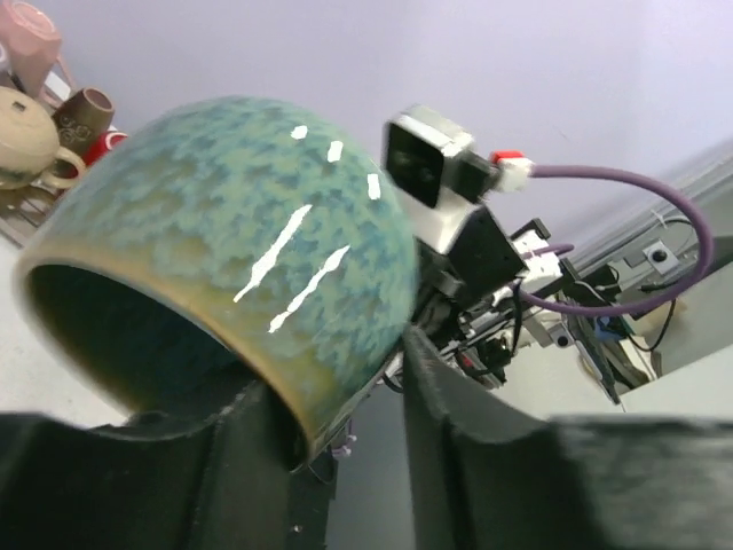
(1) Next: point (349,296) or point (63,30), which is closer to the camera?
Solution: Pretty sure it's point (349,296).
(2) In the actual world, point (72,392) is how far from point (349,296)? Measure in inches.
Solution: Somewhere around 18.0 inches.
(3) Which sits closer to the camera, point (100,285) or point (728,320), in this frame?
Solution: That would be point (100,285).
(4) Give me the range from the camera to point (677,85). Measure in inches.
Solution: The depth is 28.1 inches.
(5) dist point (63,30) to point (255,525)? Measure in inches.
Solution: Around 35.2 inches, point to point.
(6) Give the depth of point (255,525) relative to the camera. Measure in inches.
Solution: I'd estimate 3.4 inches.
